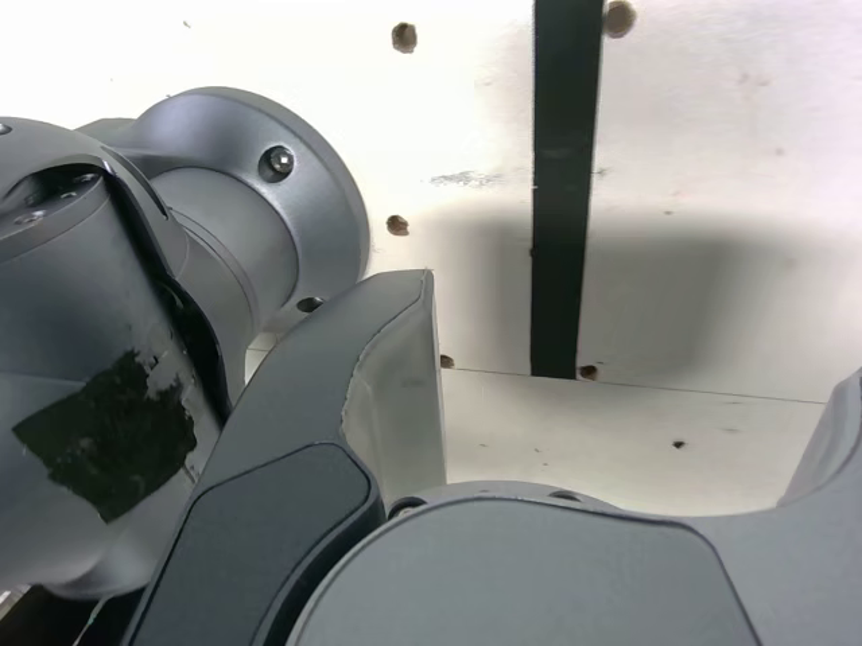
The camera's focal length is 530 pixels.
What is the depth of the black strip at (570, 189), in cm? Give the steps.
True size ≈ 1.9 cm
Endpoints: (534, 189), (591, 189)
Apparent size = 591 - 534 = 57 px
Depth = focal length × true size / apparent size = 530 × 1.9 / 57 = 17.7 cm
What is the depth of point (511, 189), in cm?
18.9
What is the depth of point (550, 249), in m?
0.200
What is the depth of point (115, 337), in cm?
12.6
